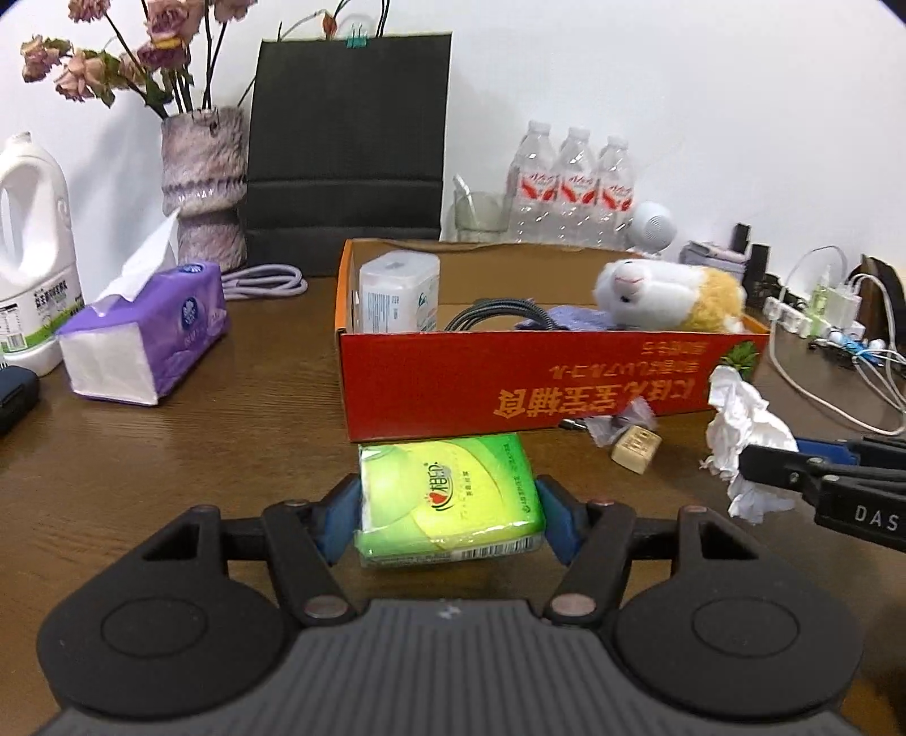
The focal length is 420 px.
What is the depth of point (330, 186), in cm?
47.3
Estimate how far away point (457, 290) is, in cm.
44.2
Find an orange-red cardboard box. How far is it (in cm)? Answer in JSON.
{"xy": [488, 379], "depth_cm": 23.5}
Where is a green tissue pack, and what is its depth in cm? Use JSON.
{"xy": [435, 499], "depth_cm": 14.0}
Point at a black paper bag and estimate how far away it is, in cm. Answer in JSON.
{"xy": [347, 126], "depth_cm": 44.2}
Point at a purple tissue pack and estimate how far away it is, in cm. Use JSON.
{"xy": [124, 351], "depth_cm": 22.6}
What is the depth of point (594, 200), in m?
0.565
